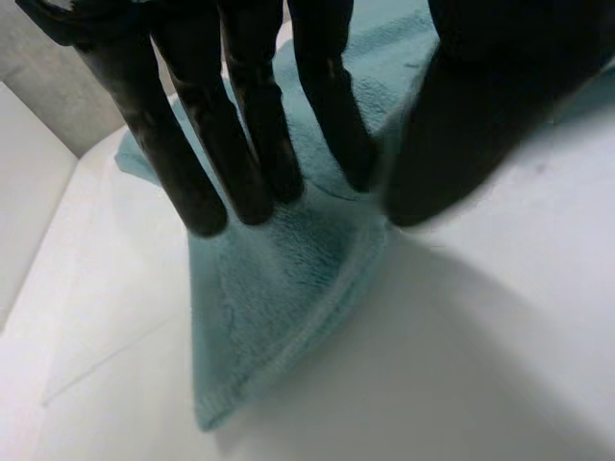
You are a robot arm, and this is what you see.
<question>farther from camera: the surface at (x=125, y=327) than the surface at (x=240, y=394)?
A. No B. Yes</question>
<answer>B.</answer>
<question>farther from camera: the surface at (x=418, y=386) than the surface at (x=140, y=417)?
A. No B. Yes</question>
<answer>A.</answer>
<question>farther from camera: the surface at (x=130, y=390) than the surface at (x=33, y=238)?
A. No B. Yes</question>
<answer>A.</answer>
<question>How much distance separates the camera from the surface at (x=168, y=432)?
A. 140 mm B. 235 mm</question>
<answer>A.</answer>
